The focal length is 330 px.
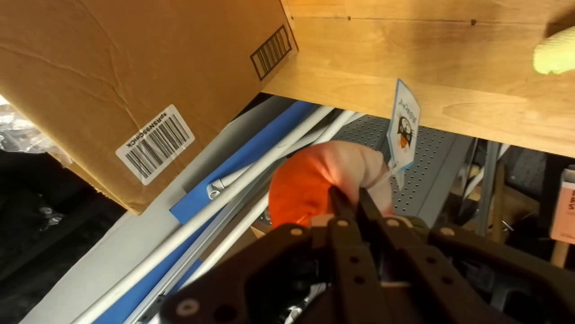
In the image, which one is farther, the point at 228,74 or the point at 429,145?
the point at 429,145

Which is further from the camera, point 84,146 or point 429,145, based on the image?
point 429,145

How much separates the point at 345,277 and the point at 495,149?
1448 millimetres

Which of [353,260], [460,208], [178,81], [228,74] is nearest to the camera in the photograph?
[353,260]

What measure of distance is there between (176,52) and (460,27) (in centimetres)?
28.4

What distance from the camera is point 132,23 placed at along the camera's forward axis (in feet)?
0.976

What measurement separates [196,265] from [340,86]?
0.929m

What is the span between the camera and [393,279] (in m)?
0.108

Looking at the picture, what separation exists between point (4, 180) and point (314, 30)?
54.5cm

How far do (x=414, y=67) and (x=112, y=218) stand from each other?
2.367ft

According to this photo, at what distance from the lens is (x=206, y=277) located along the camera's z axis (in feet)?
0.313

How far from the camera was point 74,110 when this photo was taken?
27.6 centimetres

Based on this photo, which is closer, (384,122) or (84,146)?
(84,146)

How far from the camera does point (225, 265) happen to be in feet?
0.331

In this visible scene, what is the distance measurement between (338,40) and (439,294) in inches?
15.53

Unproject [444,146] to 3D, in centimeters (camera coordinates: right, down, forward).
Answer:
(53.0, -6.1, 112.5)

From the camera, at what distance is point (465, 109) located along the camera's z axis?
0.389 metres

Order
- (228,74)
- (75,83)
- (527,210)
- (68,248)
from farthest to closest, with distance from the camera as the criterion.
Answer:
(527,210) → (68,248) → (228,74) → (75,83)

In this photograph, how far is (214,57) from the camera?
1.223ft

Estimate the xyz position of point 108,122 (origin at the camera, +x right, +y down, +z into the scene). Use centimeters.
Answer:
(-16.4, -3.8, 30.0)

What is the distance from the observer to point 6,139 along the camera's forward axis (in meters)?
0.380

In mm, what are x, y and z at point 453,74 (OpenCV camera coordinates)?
(183, -99, 366)

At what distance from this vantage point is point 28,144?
38.1 cm
